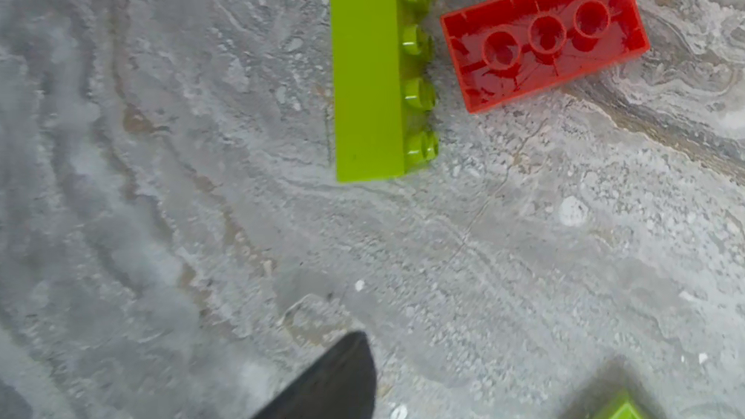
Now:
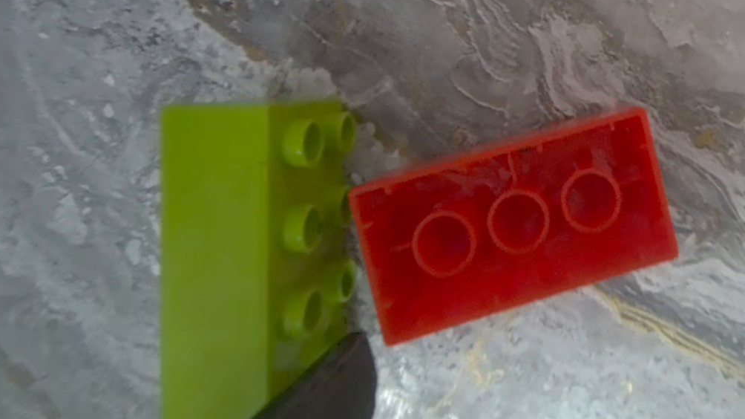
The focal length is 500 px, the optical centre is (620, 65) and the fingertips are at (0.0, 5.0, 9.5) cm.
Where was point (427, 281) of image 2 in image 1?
[490, 74]
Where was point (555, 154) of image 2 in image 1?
out of view
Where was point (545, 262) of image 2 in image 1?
[564, 60]
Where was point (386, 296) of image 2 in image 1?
[466, 82]
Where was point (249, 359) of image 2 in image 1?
[392, 116]
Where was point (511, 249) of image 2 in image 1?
[543, 50]
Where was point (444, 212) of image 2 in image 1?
[499, 28]
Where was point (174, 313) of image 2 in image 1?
[342, 83]
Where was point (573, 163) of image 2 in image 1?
out of view
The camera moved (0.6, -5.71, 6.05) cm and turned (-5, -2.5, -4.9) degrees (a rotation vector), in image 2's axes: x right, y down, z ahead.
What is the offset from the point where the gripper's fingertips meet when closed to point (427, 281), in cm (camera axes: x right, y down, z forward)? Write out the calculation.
In image 1: (490, 74)
Lens distortion: small
Corrected for the turn = (490, 74) rotated by (5, 2.5, 4.9) degrees = (514, 20)
Disparity in y = 20 - 281 = -261 px
Pixels from centre = 20 - 65 = -45 px
Depth = (focal length · move down - pixels from centre · move ahead) / disparity = (500 · (-5.71) - (-45) · 6.05) / (-261) = (-2855 - (-272.25)) / (-261) = -2582.75 / (-261) = 9.9 cm
Right of the camera ≈ -3.8 cm
Down from the camera ≈ 4.0 cm
From the fingertips = (right, down, depth) - fingertips = (-3.8, 4.0, 9.9) - (0.0, 5.0, 9.5) = (-3.8, -1.0, 0.4) cm
Is that point where the fingertips would close? maybe
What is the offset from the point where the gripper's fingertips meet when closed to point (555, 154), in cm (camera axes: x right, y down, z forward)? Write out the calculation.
In image 1: out of view, so can't triangulate
Depth by eye ≈ 11.0 cm
Right of the camera ≈ -1.4 cm
Down from the camera ≈ 1.8 cm
From the fingertips = (right, down, depth) - fingertips = (-1.4, 1.8, 11.0) - (0.0, 5.0, 9.5) = (-1.4, -3.2, 1.5) cm
Is that point where the fingertips would close? no
